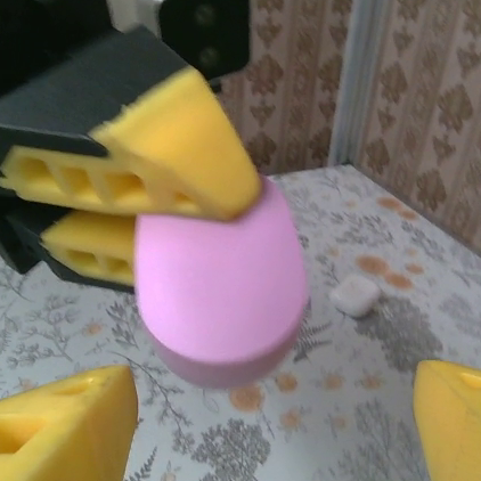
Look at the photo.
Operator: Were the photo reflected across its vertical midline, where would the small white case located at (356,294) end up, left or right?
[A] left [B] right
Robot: [A] left
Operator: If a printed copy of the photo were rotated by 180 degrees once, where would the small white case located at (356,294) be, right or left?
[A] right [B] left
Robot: [B] left
